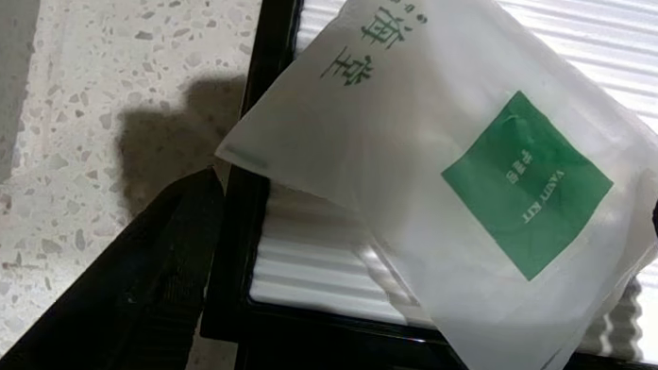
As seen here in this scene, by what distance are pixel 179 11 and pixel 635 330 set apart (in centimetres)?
17.3

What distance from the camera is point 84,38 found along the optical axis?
8.50 inches

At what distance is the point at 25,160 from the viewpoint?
0.688 feet

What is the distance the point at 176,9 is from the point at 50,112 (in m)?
0.053

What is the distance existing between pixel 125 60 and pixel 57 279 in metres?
0.075

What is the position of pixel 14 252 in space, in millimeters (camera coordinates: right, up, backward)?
(-100, -22, -205)

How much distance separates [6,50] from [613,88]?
0.182 metres

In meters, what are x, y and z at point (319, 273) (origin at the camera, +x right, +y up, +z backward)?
(-0.002, -0.021, -0.147)

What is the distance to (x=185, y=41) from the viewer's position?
0.704 feet

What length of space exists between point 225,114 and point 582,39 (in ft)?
0.374

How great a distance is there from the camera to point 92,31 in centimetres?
21.6

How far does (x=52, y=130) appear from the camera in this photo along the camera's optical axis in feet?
0.692

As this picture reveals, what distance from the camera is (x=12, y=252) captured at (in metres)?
0.205

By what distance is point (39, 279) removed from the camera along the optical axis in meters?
0.204

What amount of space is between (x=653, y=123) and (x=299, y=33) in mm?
99

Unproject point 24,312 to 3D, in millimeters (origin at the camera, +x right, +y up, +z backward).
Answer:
(-96, -41, -203)

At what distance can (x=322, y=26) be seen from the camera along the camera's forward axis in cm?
16.9

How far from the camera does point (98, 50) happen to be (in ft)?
0.705
